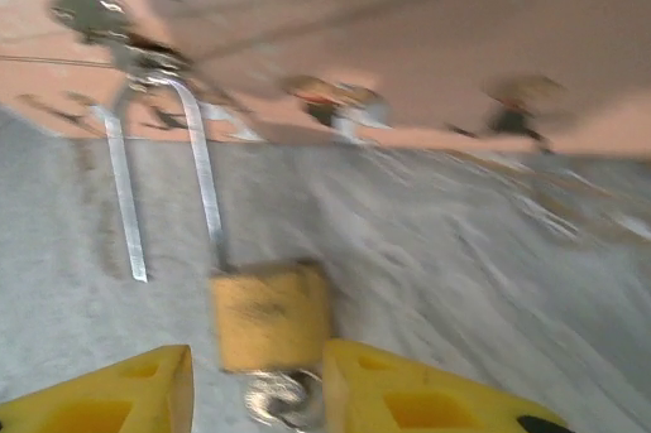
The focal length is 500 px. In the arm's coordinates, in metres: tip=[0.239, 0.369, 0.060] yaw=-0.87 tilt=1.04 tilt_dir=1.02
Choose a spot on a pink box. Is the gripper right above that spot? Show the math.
Pink box: at (353, 3)
Going straight down, the gripper lands at: (337, 387)
Gap right in the picture ≈ 0.033 m
Gap up in the picture ≈ 0.056 m
Picture right, in the arm's axes = (cos(yaw), sin(yaw)) = (cos(-0.87), sin(-0.87)) = (0.645, -0.764)
Picture up, in the arm's axes = (-sin(yaw), cos(yaw)) = (0.764, 0.645)
Move = gap right × picture right + gap up × picture up = 0.033 × (0.645, -0.764) + 0.056 × (0.764, 0.645) = (0.064, 0.011) m
Goal = tip + move = (0.239, 0.369) + (0.064, 0.011) = (0.303, 0.380) m
Length of the move = √(0.064² + 0.011²) = 0.065 m
Lined up (within 0.02 m)? 0.065 ≥ 0.02, so no
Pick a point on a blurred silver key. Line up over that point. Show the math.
Blurred silver key: at (283, 399)
Going straight down, the gripper lands at: (337, 387)
Gap right in the picture ≈ -0.015 m
Gap up in the picture ≈ -0.003 m
Picture right, in the arm's axes = (cos(yaw), sin(yaw)) = (cos(-0.87), sin(-0.87)) = (0.645, -0.764)
Picture up, in the arm's axes = (-sin(yaw), cos(yaw)) = (0.764, 0.645)
Move = gap right × picture right + gap up × picture up = -0.015 × (0.645, -0.764) + (-0.003) × (0.764, 0.645) = (-0.012, 0.010) m
Goal = tip + move = (0.239, 0.369) + (-0.012, 0.010) = (0.227, 0.379) m
Length of the move = √((-0.012)² + 0.010²) = 0.016 m
Lined up before the move (within 0.02 m)? 0.016 < 0.02, so yes
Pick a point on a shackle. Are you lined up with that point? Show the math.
Shackle: at (202, 167)
Going straight down, the gripper lands at: (337, 387)
Gap right in the picture ≈ -0.043 m
Gap up in the picture ≈ 0.076 m
Picture right, in the arm's axes = (cos(yaw), sin(yaw)) = (cos(-0.87), sin(-0.87)) = (0.645, -0.764)
Picture up, in the arm's axes = (-sin(yaw), cos(yaw)) = (0.764, 0.645)
Move = gap right × picture right + gap up × picture up = -0.043 × (0.645, -0.764) + 0.076 × (0.764, 0.645) = (0.030, 0.082) m
Goal = tip + move = (0.239, 0.369) + (0.030, 0.082) = (0.269, 0.451) m
Length of the move = √(0.030² + 0.082²) = 0.087 m
Lined up (within 0.02 m)? 0.087 ≥ 0.02, so no
